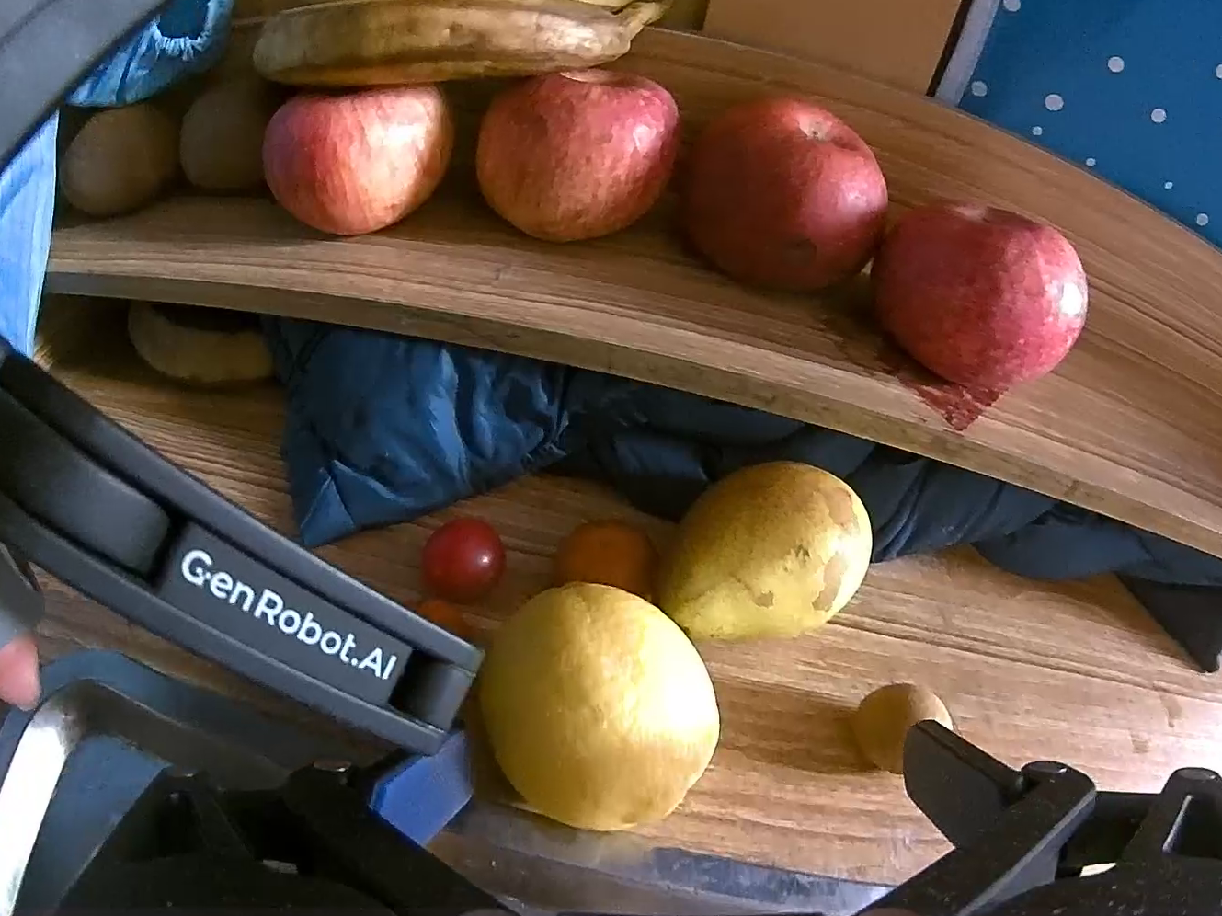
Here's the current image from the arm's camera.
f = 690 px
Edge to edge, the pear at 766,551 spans 0.060 m.
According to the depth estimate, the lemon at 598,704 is 0.140 m from the camera.
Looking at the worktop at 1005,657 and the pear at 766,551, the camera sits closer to the pear.
